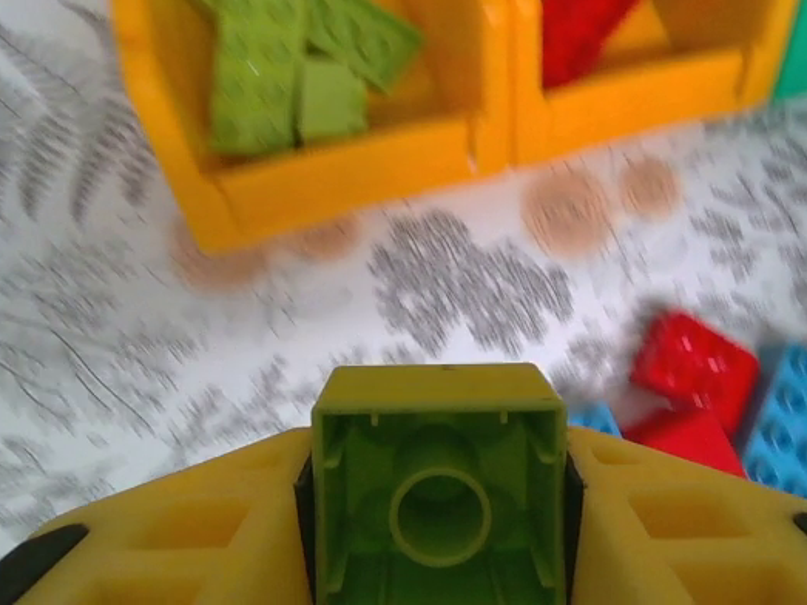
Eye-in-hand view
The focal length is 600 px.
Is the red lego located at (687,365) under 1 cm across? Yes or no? No
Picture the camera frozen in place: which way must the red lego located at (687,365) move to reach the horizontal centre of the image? Left
